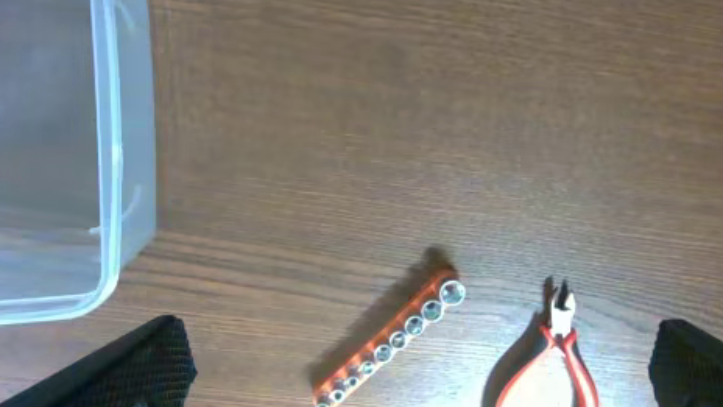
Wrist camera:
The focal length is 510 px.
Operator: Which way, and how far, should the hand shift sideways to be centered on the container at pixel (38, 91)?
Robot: 22.5 cm to the left
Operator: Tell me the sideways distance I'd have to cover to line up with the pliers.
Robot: 9.2 cm to the right
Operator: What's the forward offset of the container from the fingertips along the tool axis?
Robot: 21.3 cm
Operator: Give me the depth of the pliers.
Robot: 33.3 cm
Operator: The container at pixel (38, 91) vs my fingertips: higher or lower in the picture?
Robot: higher
